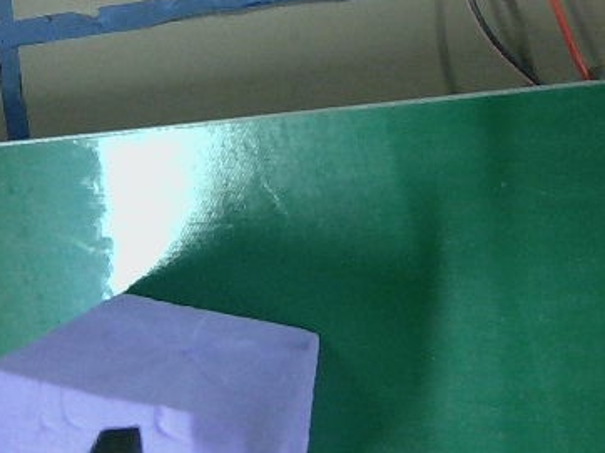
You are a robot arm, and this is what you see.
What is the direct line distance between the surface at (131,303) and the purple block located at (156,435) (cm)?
5.6cm
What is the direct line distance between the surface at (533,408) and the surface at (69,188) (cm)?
13.6cm
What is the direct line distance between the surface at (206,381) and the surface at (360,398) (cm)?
4.8cm
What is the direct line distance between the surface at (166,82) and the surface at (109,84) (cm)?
2.3cm
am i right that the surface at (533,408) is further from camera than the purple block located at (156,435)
yes
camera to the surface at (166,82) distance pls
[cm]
28.1cm
